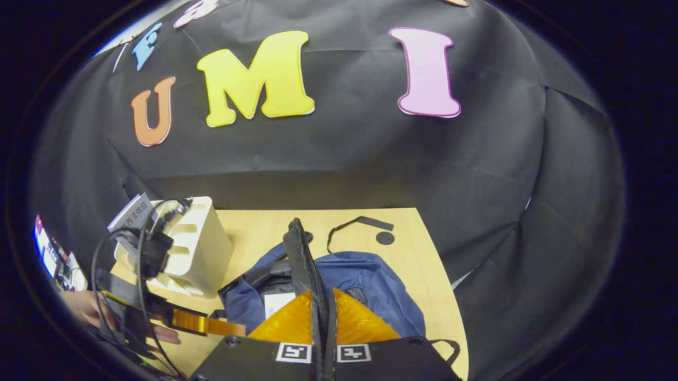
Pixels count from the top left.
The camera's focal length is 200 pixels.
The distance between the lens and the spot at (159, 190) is 0.67 meters.
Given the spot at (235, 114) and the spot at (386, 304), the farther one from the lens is the spot at (235, 114).
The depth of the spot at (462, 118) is 0.48 meters.
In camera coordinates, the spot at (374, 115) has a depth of 0.51 meters.
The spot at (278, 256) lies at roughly 0.50 meters from the camera.
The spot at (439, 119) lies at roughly 0.49 meters from the camera.
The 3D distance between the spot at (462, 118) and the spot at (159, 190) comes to 1.19 meters.
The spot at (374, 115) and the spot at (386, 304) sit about 0.51 meters from each other.
